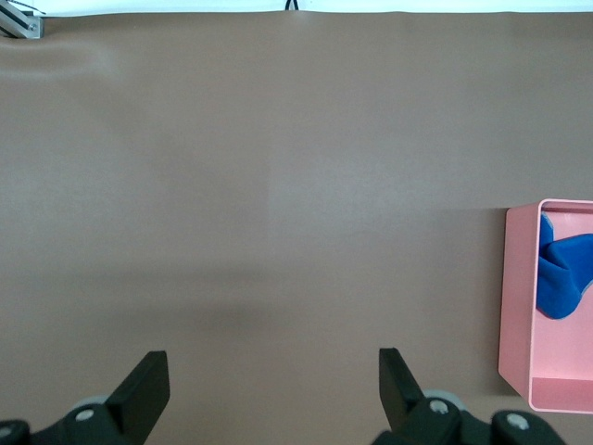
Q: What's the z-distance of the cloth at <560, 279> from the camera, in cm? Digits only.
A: 57.2
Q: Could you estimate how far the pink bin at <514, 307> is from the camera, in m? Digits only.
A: 0.591
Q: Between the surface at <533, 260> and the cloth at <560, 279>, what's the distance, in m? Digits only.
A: 0.075
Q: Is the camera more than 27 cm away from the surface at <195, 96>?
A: Yes.
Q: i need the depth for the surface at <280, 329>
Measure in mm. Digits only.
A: 643
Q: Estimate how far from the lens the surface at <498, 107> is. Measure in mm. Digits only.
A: 634
